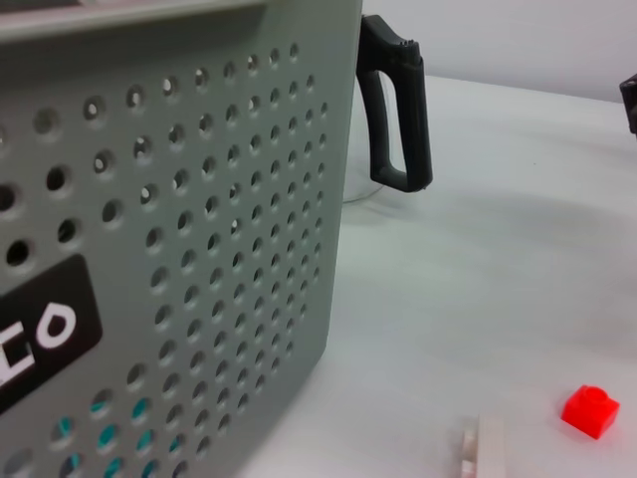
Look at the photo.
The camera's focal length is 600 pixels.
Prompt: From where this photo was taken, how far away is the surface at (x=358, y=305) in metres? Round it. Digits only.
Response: 0.31

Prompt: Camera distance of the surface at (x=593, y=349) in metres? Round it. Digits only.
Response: 0.29

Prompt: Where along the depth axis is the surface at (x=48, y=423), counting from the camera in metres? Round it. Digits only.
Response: 0.12

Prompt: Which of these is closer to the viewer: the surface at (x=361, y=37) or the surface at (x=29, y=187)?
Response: surface at (x=29, y=187)

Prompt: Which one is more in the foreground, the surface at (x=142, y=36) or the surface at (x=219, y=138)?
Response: surface at (x=142, y=36)

